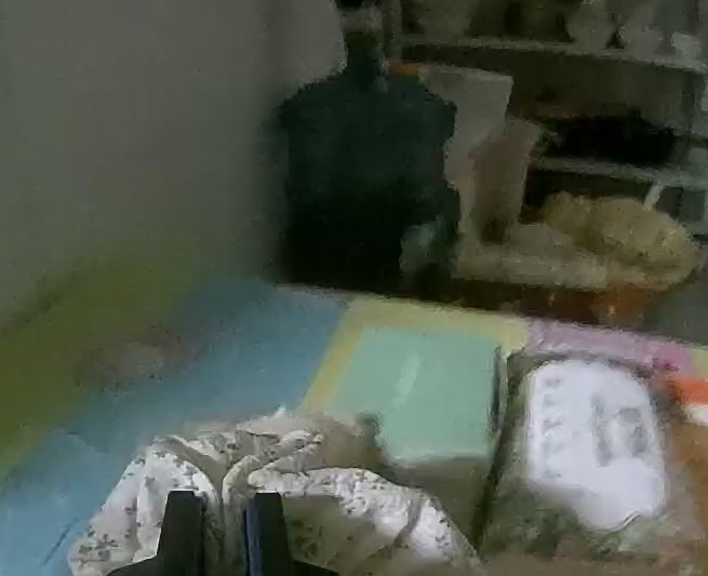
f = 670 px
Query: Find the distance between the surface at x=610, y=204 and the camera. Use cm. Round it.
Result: 128
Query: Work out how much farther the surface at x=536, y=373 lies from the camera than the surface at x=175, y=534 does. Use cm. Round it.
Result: 19
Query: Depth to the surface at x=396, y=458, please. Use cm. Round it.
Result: 23
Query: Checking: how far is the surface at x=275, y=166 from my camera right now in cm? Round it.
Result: 105
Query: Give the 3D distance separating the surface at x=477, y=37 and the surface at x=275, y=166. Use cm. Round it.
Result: 112
